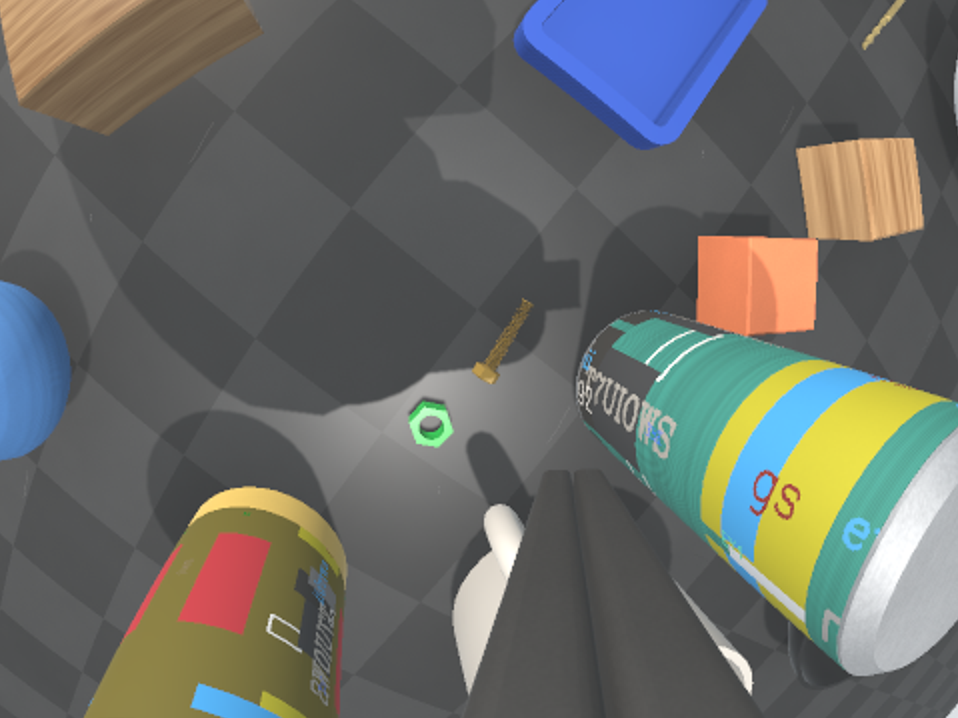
**Which way, and how far, should the hand shift sideways to be centered on the bottle, in centimeters? A rough figure will do.**
7 cm left, approximately.

**How far vertically does the tray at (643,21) sit from the gripper's forward line, in the gripper's own frame, in centimeters? A rough figure will do.**
Jog 12 cm up.

**need to line up on the cube at (861,189), how much each way
[centimeters] A rough figure will do.**
12 cm right and 6 cm up should do it.

**In which direction and by how much should the end effector translate sideways to align with the tray, in centimeters? A rough figure will do.**
Best guess: 3 cm right.

**How far from the tips of my gripper is the can, in centimeters? A rough figure will do.**
Close to 5 cm.

**Can you tell how far the bottle is from the camera, in centimeters? A rough figure will do.**
The depth is 8 cm.

